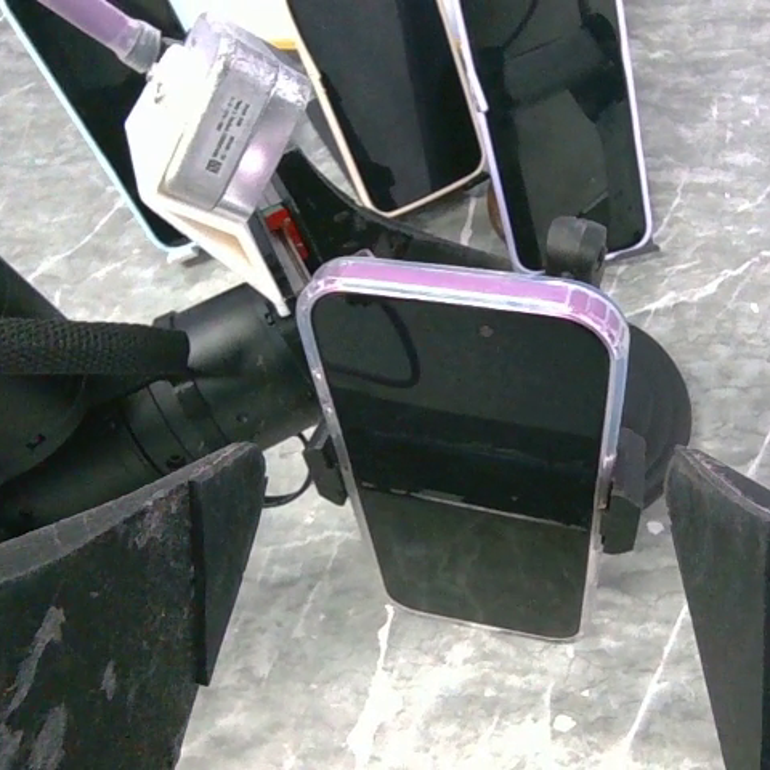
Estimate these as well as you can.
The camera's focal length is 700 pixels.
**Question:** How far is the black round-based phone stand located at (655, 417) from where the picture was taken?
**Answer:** 332mm

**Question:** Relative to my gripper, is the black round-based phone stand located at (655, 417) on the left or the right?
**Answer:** right

